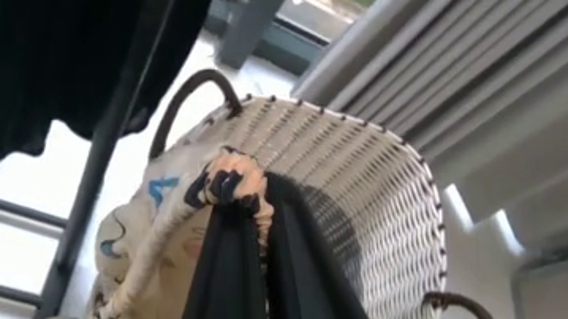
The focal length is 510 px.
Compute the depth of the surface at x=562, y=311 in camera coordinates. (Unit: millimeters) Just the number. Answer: 1278
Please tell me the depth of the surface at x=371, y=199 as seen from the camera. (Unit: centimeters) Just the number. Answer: 77.5
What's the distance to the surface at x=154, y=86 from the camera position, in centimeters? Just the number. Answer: 50.6
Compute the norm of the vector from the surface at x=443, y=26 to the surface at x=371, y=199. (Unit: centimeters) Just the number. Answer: 37.4
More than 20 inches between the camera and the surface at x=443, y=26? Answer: Yes
